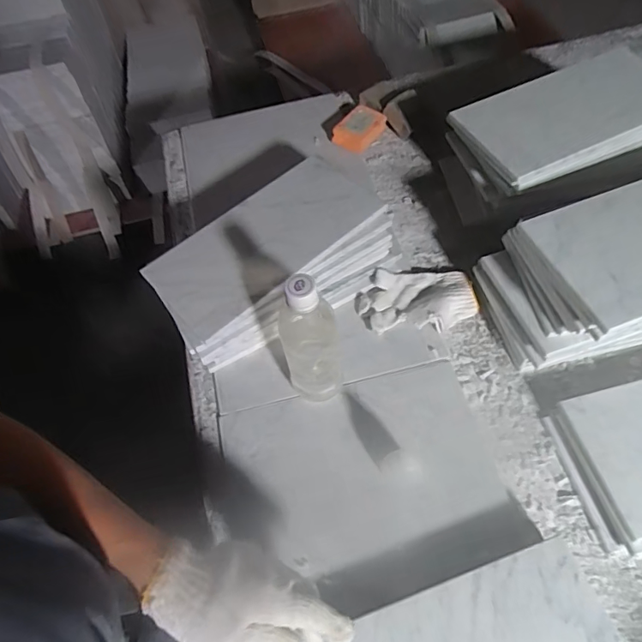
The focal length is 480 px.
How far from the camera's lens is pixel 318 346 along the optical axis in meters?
0.50

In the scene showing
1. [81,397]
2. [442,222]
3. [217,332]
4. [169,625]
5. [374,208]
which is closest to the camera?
[169,625]

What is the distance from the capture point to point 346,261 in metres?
0.66

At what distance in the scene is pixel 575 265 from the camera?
0.50 m

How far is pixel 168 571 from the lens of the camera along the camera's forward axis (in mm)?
365

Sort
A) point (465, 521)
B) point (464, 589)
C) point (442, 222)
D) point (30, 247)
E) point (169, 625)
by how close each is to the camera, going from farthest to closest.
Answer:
point (30, 247) → point (442, 222) → point (465, 521) → point (464, 589) → point (169, 625)

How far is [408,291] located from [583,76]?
38.8 centimetres

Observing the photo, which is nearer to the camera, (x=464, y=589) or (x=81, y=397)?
(x=464, y=589)

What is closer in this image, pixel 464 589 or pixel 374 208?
pixel 464 589

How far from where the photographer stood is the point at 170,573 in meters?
0.37

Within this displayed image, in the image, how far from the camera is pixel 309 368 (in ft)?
1.72

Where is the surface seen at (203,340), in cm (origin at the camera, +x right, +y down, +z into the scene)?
(-14.2, 2.4, 58.0)

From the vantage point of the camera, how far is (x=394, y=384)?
1.999ft

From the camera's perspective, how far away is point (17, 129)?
60.38 inches

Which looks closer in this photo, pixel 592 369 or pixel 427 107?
pixel 592 369

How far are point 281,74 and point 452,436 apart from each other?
192.8cm

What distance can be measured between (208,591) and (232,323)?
0.30 m

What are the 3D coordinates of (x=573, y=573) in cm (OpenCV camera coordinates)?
(23.7, 23.7, 45.4)

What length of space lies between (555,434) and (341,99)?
2.349ft

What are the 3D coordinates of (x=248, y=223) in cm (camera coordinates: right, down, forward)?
(-10.0, -13.4, 65.6)

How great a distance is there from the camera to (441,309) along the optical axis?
0.64 meters

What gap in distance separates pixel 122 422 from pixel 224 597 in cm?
182.7

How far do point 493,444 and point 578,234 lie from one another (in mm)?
257
